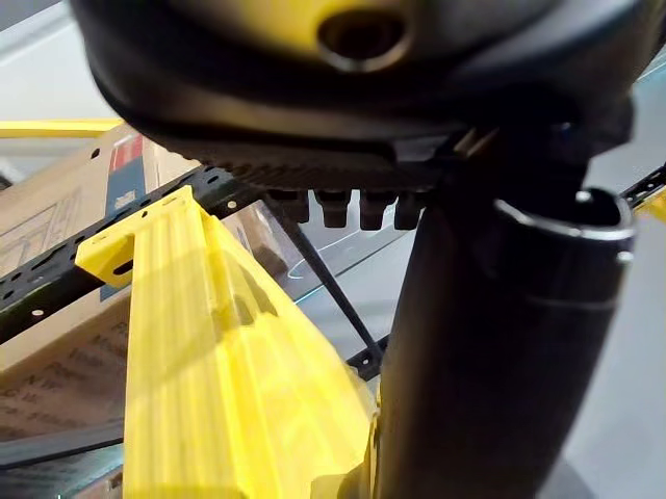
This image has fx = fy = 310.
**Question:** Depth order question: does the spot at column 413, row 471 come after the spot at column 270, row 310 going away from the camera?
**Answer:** No

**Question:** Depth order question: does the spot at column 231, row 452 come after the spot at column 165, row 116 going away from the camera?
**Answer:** Yes

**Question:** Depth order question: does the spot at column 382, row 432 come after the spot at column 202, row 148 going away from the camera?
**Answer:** Yes

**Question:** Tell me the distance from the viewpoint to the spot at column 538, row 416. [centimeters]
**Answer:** Maybe 5.3 cm.

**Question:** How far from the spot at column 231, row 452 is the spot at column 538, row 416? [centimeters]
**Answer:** About 10.5 cm.

